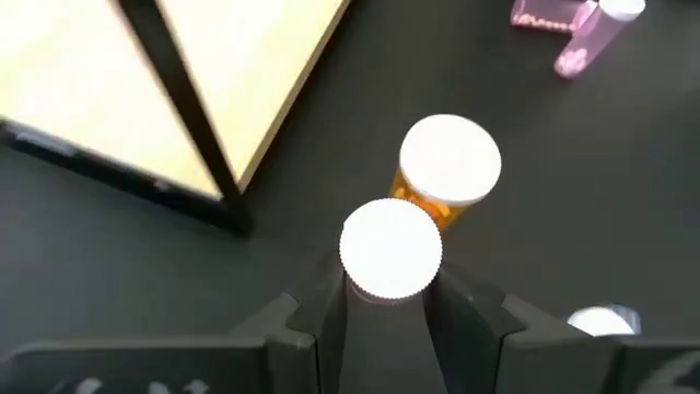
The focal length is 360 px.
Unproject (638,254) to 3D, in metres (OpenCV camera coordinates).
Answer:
(0.178, 0.034, 0.218)

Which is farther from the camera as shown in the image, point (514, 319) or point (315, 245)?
point (315, 245)

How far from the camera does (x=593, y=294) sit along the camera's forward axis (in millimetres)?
204

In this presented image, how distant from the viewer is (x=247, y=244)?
19.8cm

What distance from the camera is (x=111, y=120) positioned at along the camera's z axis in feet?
0.57

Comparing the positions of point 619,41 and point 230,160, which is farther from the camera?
point 619,41

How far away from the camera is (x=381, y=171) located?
0.743ft

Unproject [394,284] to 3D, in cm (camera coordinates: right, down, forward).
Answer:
(1.1, 2.1, 9.0)

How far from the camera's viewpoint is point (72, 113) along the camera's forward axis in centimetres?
17.3

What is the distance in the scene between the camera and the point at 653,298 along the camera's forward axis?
20.7cm

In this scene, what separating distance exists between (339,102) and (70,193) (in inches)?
6.77

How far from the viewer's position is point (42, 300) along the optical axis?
0.579 ft

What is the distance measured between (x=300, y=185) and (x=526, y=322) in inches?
6.69

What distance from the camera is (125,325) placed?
6.89 inches

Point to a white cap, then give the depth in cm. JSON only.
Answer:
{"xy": [391, 248], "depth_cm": 9.3}

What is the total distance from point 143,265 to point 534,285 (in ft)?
0.71

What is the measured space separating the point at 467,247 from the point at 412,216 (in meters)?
0.13
